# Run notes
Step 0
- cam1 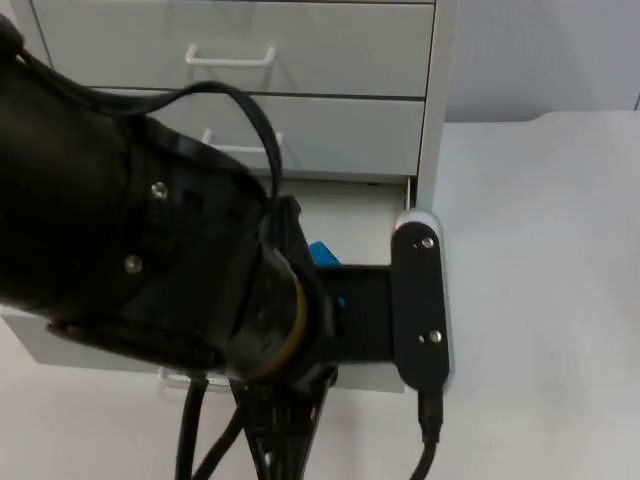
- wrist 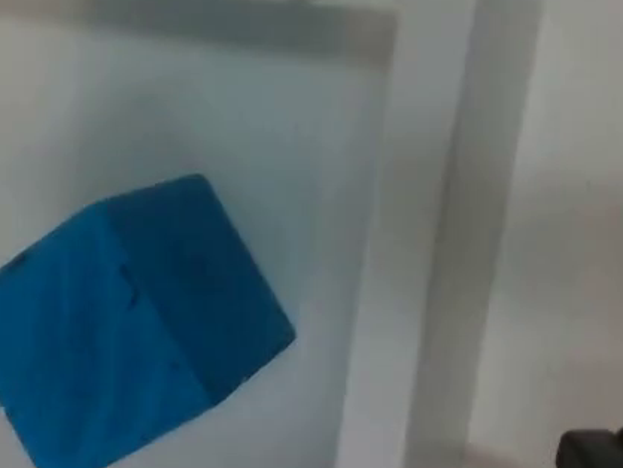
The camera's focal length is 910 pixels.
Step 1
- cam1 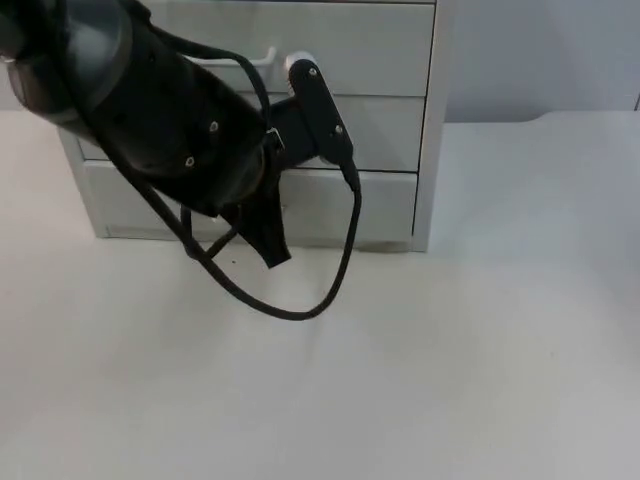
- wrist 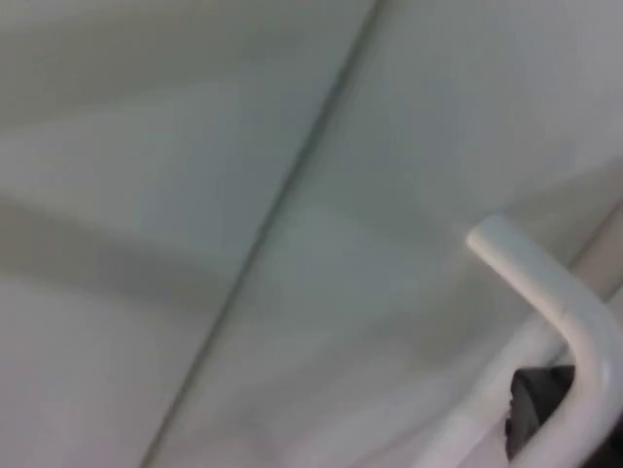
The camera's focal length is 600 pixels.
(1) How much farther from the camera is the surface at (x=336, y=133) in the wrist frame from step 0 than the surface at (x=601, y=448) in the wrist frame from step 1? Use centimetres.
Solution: 13.8 centimeters.
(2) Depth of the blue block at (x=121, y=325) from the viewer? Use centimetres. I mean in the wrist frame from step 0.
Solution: Around 19.0 centimeters.
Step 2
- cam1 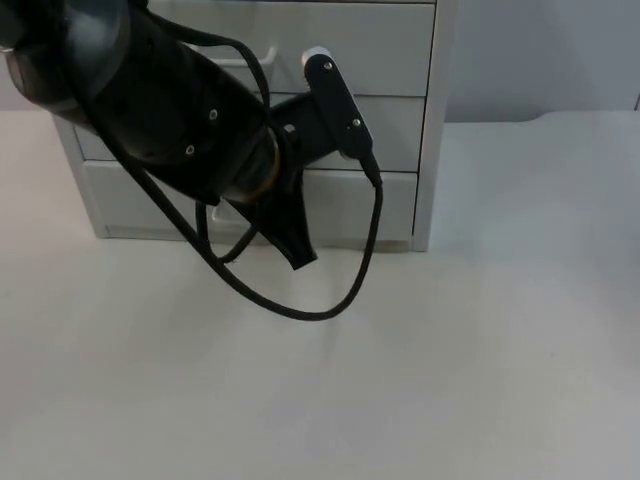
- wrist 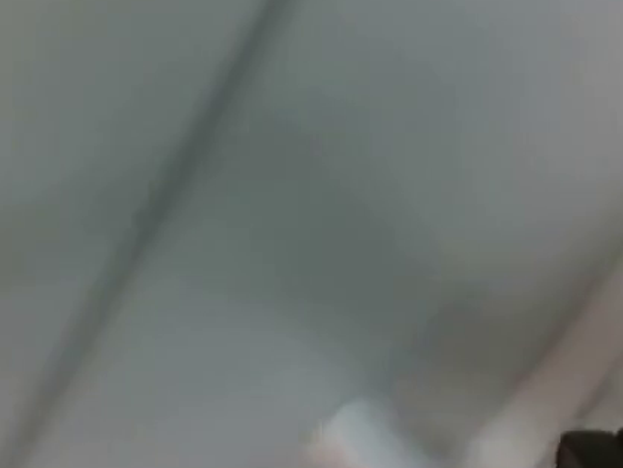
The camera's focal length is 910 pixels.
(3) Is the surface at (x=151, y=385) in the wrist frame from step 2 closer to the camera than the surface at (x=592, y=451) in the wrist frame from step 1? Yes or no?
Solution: No.
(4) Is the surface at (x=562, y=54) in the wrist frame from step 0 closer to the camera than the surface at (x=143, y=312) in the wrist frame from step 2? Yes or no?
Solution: No.
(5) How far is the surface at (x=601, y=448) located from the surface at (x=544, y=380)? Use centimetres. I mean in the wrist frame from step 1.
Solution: Around 2.3 centimeters.
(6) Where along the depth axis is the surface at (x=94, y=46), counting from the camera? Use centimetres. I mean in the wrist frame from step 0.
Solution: Around 25.6 centimeters.
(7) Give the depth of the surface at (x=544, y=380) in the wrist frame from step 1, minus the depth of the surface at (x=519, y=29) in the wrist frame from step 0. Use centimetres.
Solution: -8.7 centimeters.
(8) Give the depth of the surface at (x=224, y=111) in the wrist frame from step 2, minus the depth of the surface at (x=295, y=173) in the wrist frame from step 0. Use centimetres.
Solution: -11.1 centimeters.
